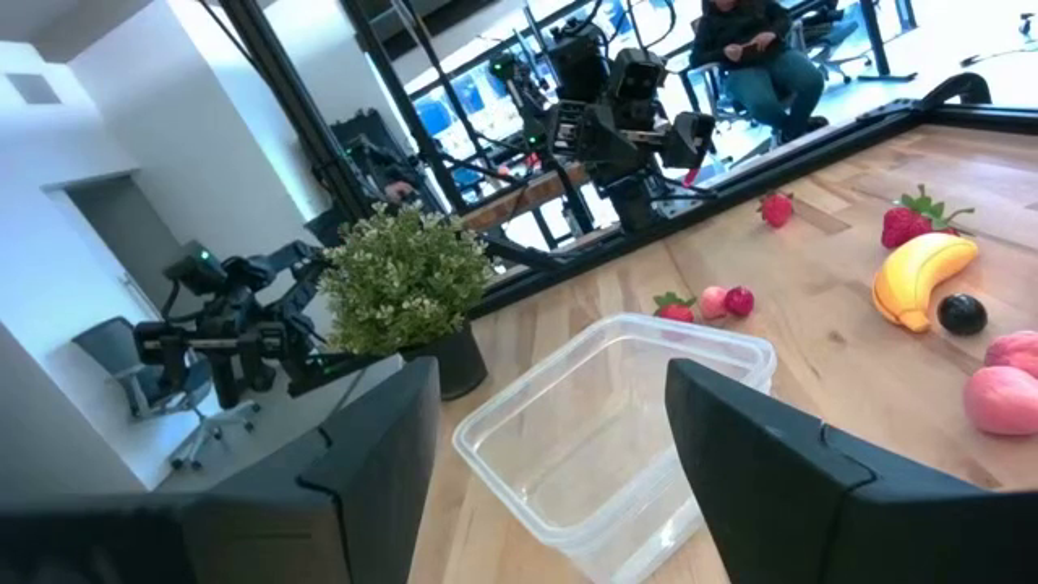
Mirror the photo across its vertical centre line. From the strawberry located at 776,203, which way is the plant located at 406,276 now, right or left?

Right

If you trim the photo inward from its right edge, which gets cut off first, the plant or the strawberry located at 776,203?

The strawberry

